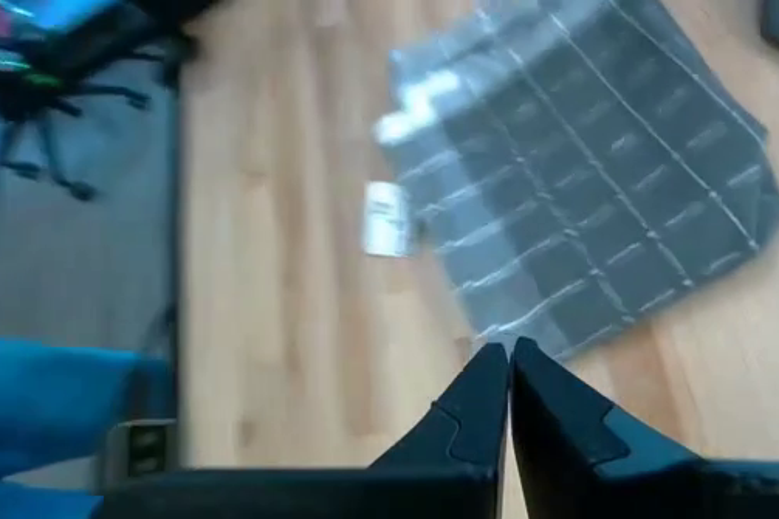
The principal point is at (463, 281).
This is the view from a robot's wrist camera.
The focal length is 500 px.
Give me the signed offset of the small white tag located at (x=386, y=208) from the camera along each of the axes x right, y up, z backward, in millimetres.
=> (-57, 52, -366)
